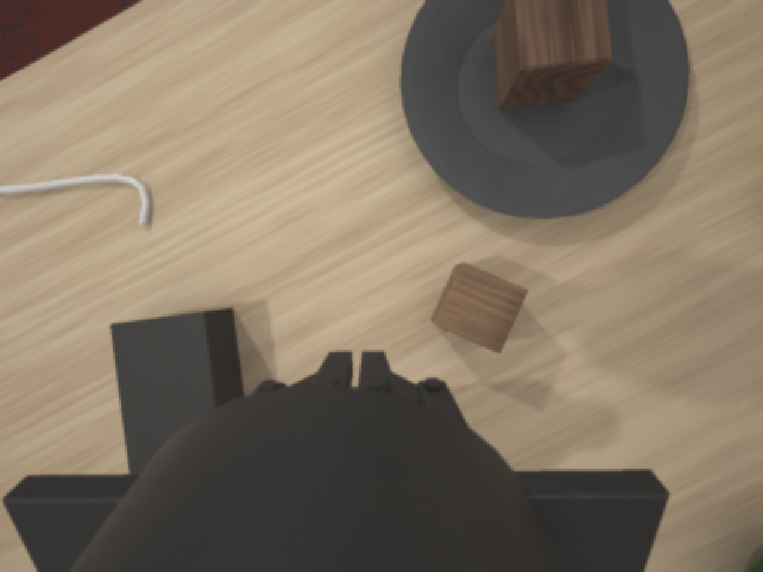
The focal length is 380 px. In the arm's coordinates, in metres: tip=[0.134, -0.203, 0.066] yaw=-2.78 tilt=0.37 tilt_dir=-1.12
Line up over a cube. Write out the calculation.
Cube: at (479, 306)
Going straight down, the gripper lands at: (380, 321)
Error right in the image ≈ 0.060 m
Error up in the image ≈ 0.012 m
Image right, in the arm's axes = (cos(yaw), sin(yaw)) = (cos(-2.78), sin(-2.78)) = (-0.935, -0.354)
Image up, in the arm's axes = (-sin(yaw), cos(yaw)) = (0.354, -0.935)
Move = error right × image right + error up × image up = 0.060 × (-0.935, -0.354) + 0.012 × (0.354, -0.935) = (-0.052, -0.032) m
Target = tip + move = (0.134, -0.203) + (-0.052, -0.032) = (0.082, -0.235) m
Distance to move = √((-0.052)² + (-0.032)²) = 0.061 m
Lined up before moving (within 0.02 m)? 0.061 ≥ 0.02, so no
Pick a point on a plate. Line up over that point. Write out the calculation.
Plate: at (546, 137)
Going straight down, the gripper lands at: (380, 321)
Error right in the image ≈ 0.114 m
Error up in the image ≈ 0.124 m
Image right, in the arm's axes = (cos(yaw), sin(yaw)) = (cos(-2.78), sin(-2.78)) = (-0.935, -0.354)
Image up, in the arm's axes = (-sin(yaw), cos(yaw)) = (0.354, -0.935)
Move = error right × image right + error up × image up = 0.114 × (-0.935, -0.354) + 0.124 × (0.354, -0.935) = (-0.063, -0.156) m
Target = tip + move = (0.134, -0.203) + (-0.063, -0.156) = (0.071, -0.359) m
Distance to move = √((-0.063)² + (-0.156)²) = 0.168 m
Lined up before moving (within 0.02 m)? 0.168 ≥ 0.02, so no
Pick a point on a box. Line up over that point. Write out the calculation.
Box: at (173, 376)
Going straight down, the gripper lands at: (380, 321)
Error right in the image ≈ -0.124 m
Error up in the image ≈ -0.029 m
Image right, in the arm's axes = (cos(yaw), sin(yaw)) = (cos(-2.78), sin(-2.78)) = (-0.935, -0.354)
Image up, in the arm's axes = (-sin(yaw), cos(yaw)) = (0.354, -0.935)
Move = error right × image right + error up × image up = -0.124 × (-0.935, -0.354) + (-0.029) × (0.354, -0.935) = (0.106, 0.071) m
Target = tip + move = (0.134, -0.203) + (0.106, 0.071) = (0.240, -0.132) m
Distance to move = √(0.106² + 0.071²) = 0.128 m
Lined up before moving (within 0.02 m)? 0.128 ≥ 0.02, so no
